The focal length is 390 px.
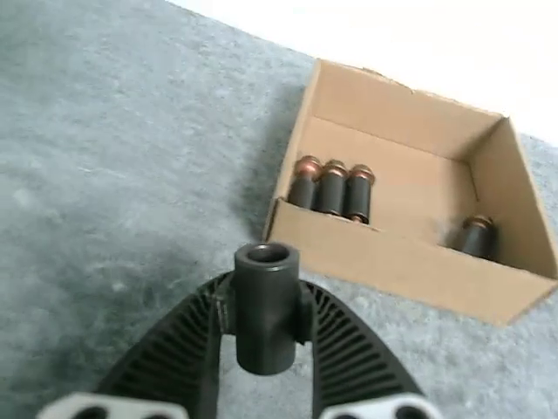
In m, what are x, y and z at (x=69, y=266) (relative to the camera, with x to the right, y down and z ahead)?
(-0.110, 0.028, 0.197)

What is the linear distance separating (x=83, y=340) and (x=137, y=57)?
0.812 feet

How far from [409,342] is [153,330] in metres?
0.157

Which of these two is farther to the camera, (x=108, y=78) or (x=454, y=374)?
(x=108, y=78)

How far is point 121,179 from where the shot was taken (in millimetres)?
242

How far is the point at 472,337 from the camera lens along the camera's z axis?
222 millimetres

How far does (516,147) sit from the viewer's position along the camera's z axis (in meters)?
0.271

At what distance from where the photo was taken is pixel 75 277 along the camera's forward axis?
0.638 ft

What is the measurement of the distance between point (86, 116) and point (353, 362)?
0.260 metres

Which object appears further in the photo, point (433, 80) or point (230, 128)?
point (433, 80)

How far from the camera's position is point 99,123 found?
10.64 inches

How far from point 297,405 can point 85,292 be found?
114 millimetres

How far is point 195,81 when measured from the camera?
32.9 centimetres

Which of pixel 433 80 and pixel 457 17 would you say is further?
pixel 433 80

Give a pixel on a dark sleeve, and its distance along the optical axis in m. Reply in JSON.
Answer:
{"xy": [263, 327], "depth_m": 0.112}

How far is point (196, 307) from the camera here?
4.18 inches

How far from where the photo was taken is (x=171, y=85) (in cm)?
31.8

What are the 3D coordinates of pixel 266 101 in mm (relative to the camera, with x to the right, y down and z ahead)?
(-20, -92, 332)
